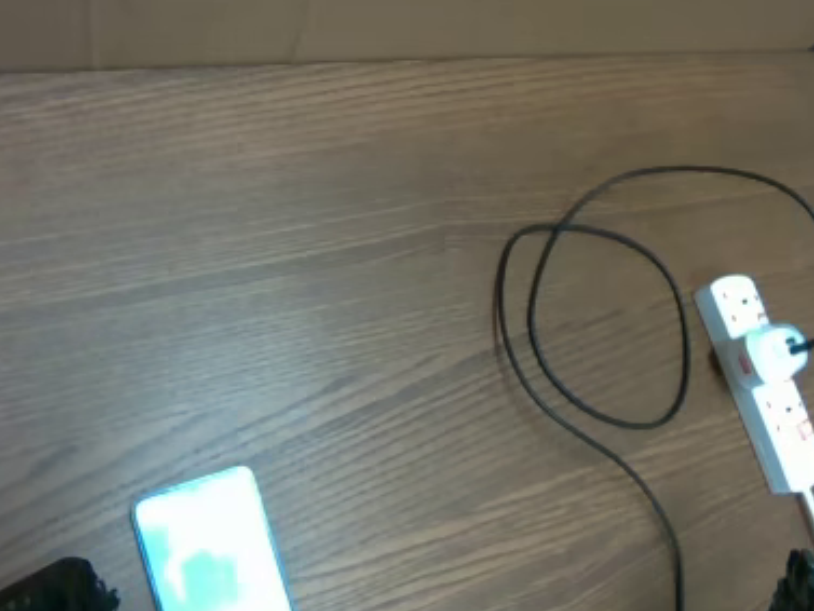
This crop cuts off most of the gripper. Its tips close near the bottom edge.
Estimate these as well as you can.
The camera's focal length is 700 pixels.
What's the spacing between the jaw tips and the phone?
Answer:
38.7 cm
